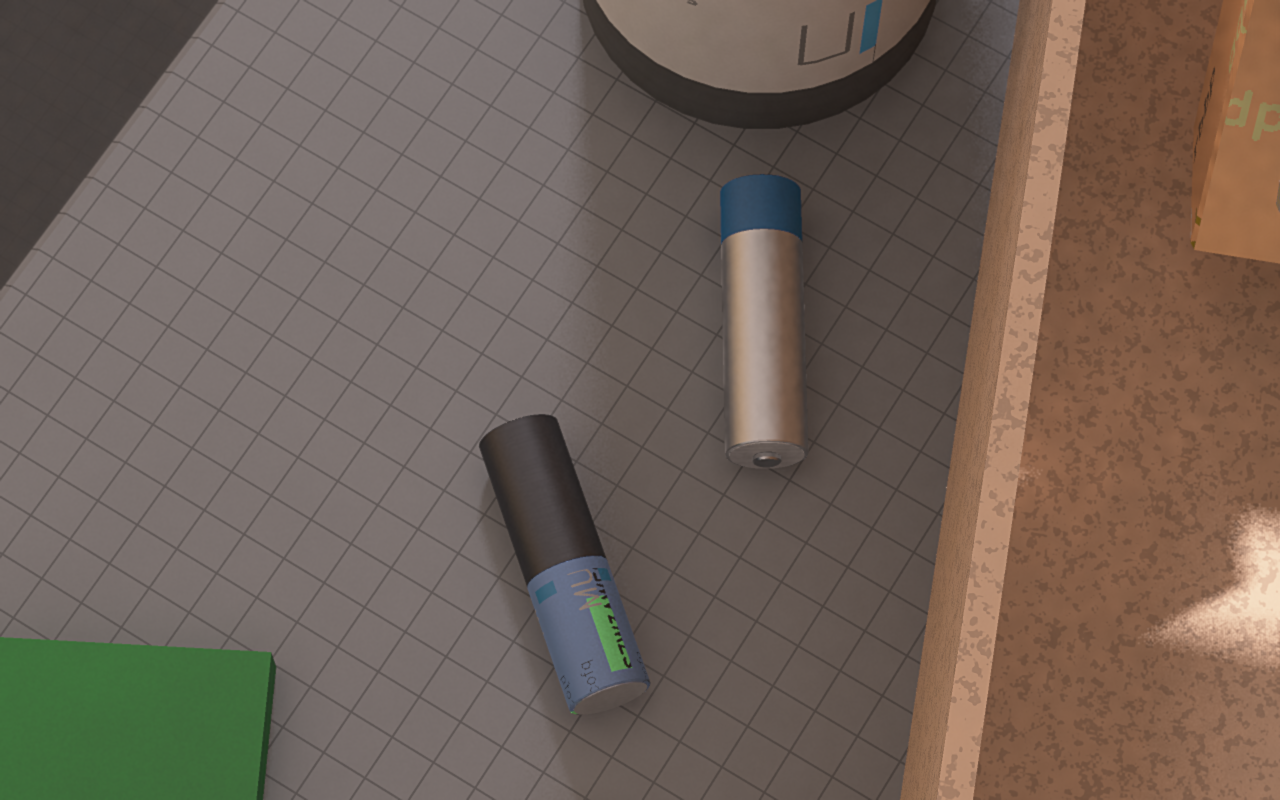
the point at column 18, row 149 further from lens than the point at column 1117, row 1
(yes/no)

yes

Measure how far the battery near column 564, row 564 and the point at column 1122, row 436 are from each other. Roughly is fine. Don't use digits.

ten centimetres

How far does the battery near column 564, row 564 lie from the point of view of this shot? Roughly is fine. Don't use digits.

fifty-five centimetres

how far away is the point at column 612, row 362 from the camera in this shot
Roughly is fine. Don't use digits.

fifty-eight centimetres

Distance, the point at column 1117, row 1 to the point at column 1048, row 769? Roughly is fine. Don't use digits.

fourteen centimetres

